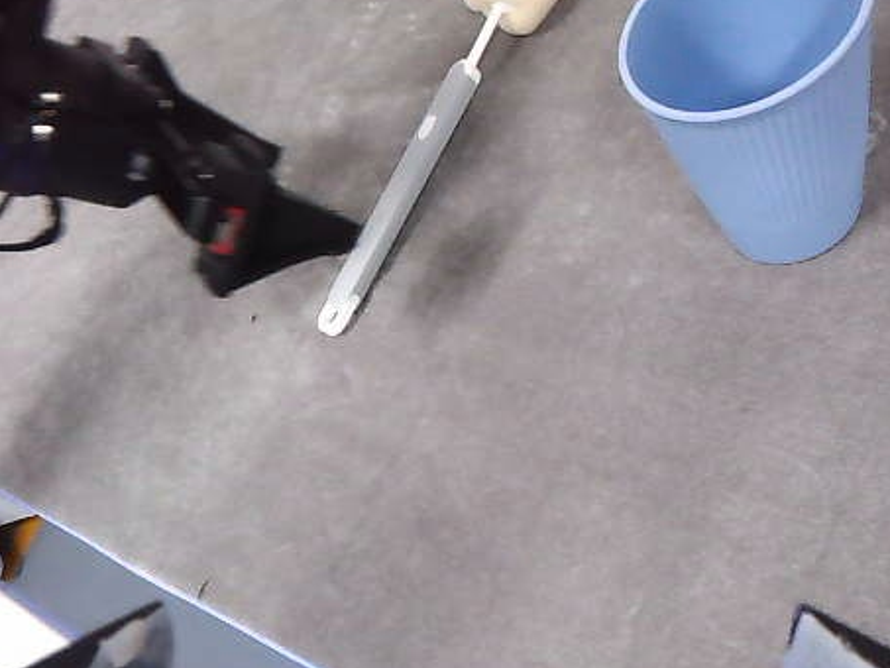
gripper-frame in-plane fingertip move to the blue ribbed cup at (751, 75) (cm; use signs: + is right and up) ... [+10.1, +8.4]
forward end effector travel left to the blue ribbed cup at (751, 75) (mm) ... 249
